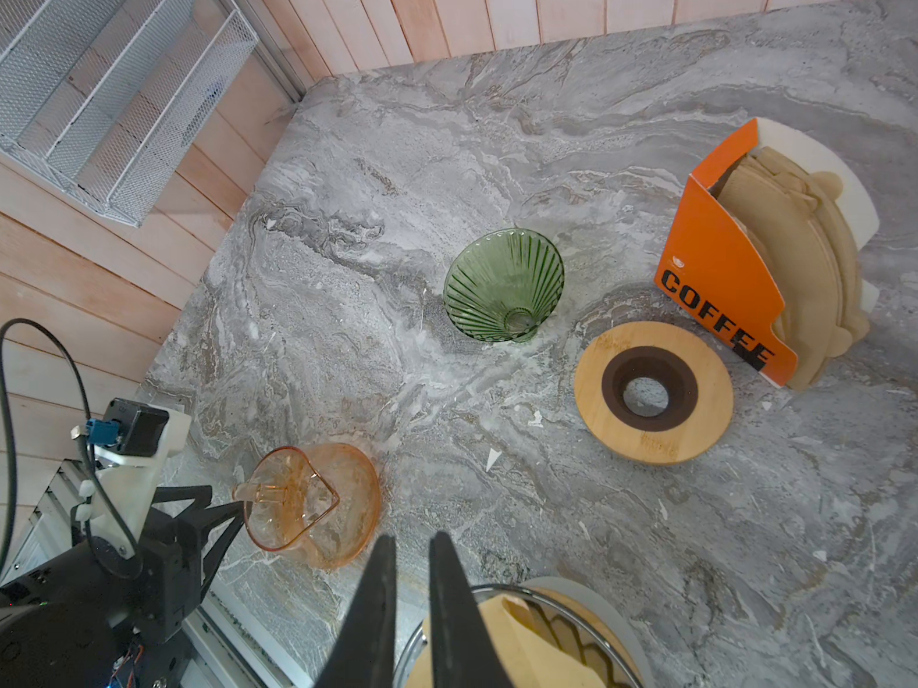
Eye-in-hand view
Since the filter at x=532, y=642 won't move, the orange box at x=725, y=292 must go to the left in the image to meet it.
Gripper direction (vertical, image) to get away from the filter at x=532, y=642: up.
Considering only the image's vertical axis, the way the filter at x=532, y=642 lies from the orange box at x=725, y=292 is down.
